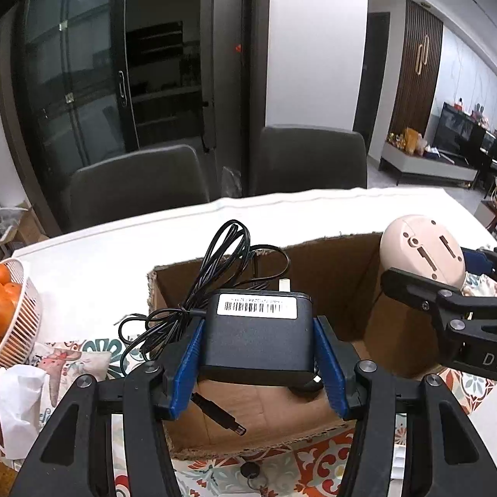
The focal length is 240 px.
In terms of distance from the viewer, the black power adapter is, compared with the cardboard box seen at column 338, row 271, closer.
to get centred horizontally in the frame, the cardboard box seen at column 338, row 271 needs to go left.
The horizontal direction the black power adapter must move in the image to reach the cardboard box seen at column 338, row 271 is right.
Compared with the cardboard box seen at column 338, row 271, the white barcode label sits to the left in the photo.
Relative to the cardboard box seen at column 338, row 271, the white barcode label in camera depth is closer.
